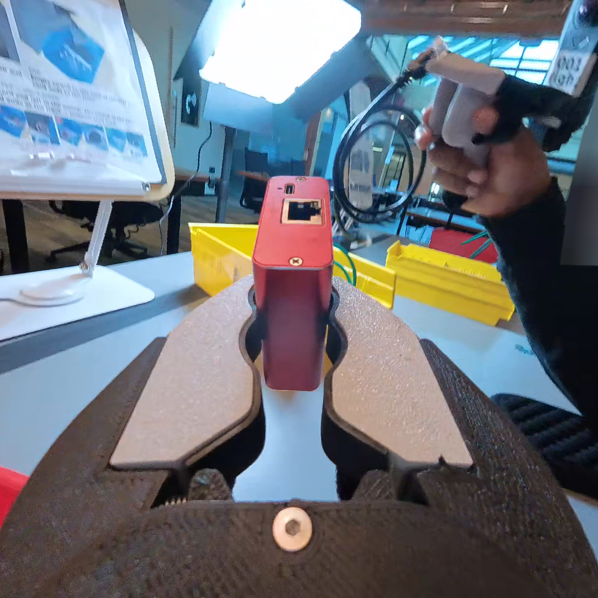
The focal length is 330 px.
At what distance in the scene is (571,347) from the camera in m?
0.33

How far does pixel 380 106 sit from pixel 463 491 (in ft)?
0.95

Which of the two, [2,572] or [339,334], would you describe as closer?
[2,572]

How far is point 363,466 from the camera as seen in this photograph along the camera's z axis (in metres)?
0.07

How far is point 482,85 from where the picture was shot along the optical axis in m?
0.25

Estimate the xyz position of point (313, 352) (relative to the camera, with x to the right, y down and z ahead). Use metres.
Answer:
(0.005, 0.019, 0.115)

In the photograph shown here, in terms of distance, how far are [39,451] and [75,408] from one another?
0.05 m

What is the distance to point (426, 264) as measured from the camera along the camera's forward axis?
2.473 ft

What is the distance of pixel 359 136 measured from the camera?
30.3cm

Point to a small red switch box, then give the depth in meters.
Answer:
(291,285), 0.097 meters

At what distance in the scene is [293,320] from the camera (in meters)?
0.11

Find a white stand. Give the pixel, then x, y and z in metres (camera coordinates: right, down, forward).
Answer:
(115, 292), at (-0.273, -0.009, 0.487)

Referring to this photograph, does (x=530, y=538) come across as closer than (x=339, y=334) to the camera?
Yes

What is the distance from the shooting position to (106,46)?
423 millimetres

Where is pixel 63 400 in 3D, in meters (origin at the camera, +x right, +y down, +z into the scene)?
(-0.207, 0.090, 0.286)

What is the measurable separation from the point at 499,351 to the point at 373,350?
58.5 cm

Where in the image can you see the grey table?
(30, 400)

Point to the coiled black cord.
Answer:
(374, 162)

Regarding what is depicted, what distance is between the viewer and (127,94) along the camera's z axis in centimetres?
44.5

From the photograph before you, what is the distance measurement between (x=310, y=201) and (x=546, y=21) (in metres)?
5.69

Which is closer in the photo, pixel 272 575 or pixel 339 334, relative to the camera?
pixel 272 575
